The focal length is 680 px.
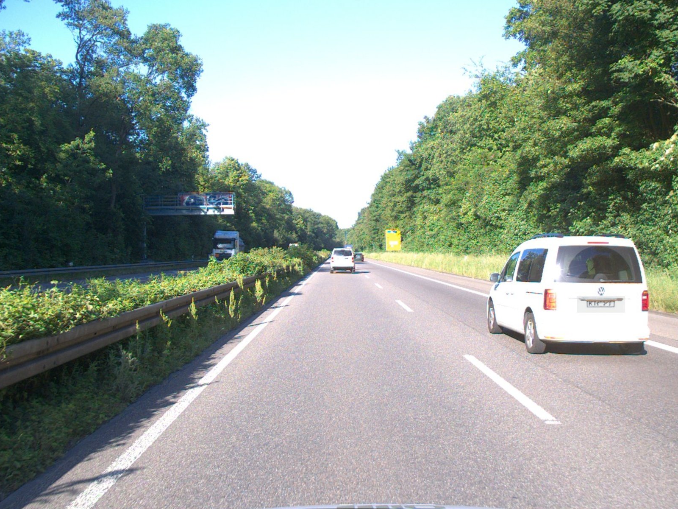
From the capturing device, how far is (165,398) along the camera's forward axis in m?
7.15

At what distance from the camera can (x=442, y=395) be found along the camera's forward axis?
24.1 ft

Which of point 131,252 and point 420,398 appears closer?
point 420,398

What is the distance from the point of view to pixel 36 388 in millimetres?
6475

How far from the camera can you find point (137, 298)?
9738 mm

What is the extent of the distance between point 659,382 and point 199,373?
564 cm

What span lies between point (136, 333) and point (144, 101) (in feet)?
185

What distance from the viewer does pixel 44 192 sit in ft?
163

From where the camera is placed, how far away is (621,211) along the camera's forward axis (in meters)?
29.1

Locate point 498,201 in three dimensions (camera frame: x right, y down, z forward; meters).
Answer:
(11.32, -3.58, 48.45)

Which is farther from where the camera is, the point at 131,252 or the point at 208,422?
the point at 131,252

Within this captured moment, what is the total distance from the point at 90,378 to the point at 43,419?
1443 millimetres

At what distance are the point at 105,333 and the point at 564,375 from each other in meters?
5.58

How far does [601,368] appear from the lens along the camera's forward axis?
9178 millimetres

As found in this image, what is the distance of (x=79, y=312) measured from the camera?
683 centimetres

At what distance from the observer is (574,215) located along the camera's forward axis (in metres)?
33.4

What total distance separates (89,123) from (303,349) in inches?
2182

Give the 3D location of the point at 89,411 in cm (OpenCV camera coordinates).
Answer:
(-224, 134, 622)

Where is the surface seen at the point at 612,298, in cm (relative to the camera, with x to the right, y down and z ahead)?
(370, 56, 916)

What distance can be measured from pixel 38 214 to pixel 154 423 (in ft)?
144

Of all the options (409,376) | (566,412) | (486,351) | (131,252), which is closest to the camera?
(566,412)

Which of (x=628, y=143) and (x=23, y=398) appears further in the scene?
(x=628, y=143)

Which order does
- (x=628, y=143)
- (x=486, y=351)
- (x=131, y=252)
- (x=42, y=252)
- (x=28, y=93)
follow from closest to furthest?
1. (x=486, y=351)
2. (x=628, y=143)
3. (x=42, y=252)
4. (x=28, y=93)
5. (x=131, y=252)
